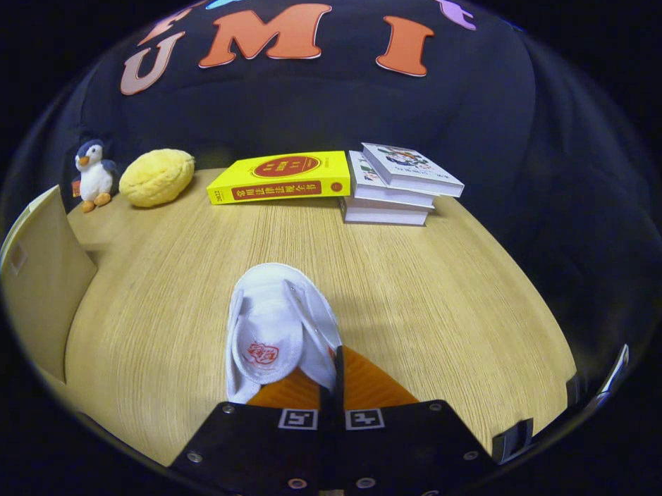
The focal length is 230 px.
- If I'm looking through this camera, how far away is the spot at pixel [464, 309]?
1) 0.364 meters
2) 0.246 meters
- 2
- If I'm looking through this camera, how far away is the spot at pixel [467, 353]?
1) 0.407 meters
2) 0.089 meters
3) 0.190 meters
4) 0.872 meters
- 3
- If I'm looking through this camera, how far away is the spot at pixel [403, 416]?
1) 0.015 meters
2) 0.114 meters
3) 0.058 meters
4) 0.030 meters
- 3
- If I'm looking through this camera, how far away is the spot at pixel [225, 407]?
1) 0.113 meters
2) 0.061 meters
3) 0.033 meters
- 2
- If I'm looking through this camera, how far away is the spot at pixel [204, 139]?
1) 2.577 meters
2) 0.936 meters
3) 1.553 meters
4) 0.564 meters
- 4
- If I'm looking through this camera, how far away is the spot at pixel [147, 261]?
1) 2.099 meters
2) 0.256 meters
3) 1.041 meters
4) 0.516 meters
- 2
